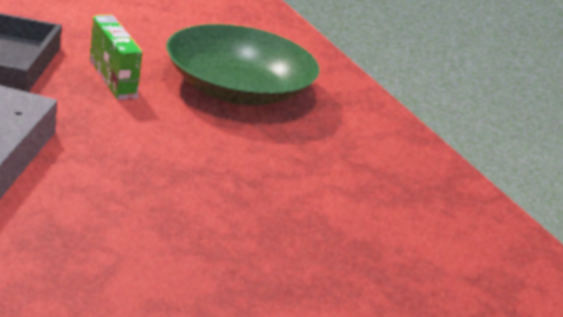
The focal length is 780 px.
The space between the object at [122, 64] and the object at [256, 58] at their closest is 1.2 inches.
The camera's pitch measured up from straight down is 59°.
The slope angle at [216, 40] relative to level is 49°.
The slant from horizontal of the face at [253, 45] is 48°.
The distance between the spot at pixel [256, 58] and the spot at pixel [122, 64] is 6.3 inches.
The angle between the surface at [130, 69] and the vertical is 0°.
